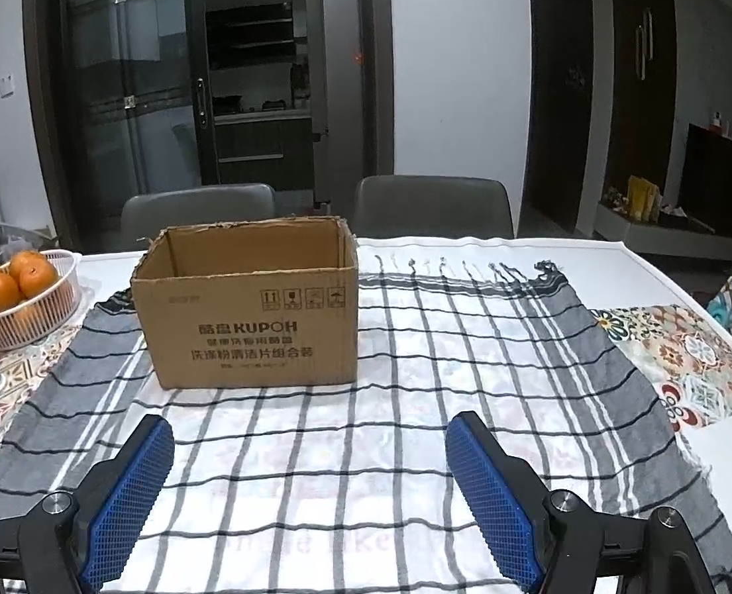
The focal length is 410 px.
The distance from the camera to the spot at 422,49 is 1.36 metres.
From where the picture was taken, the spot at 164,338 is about 0.40 metres away.
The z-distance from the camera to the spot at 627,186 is 2.50 metres.
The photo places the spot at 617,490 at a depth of 0.32 metres.
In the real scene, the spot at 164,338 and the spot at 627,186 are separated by 3.15 metres, point to point.
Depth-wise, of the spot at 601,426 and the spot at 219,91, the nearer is the spot at 601,426.
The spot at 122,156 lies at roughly 1.52 metres from the camera.
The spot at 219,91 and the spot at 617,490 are 3.93 metres apart.
